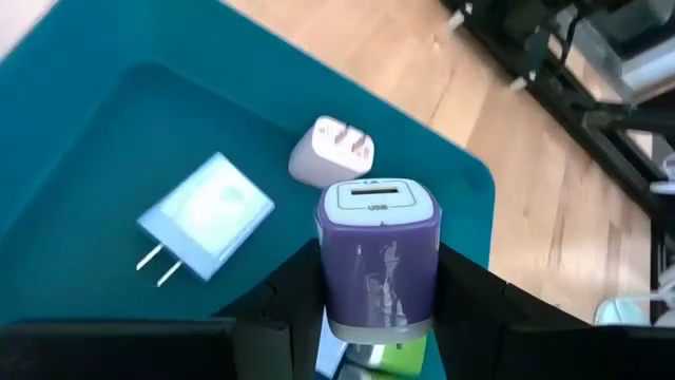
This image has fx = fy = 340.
deeper of the purple USB charger block at (x=379, y=248) and the light blue flat plug adapter at (x=206, y=214)	the light blue flat plug adapter
deeper of the spot at pixel (x=111, y=63) and the spot at pixel (x=621, y=78)	the spot at pixel (x=621, y=78)
deeper of the spot at pixel (x=437, y=21) and the small white plug at (x=332, y=153)	the spot at pixel (x=437, y=21)
deeper of the spot at pixel (x=149, y=188) and the spot at pixel (x=531, y=172)	the spot at pixel (x=531, y=172)
range to the spot at pixel (x=51, y=306)	6.4 in
the spot at pixel (x=117, y=216) distance from viewpoint	7.3 in
est. distance the small white plug at (x=332, y=153) to the purple USB charger block at (x=379, y=248)	5.2 in
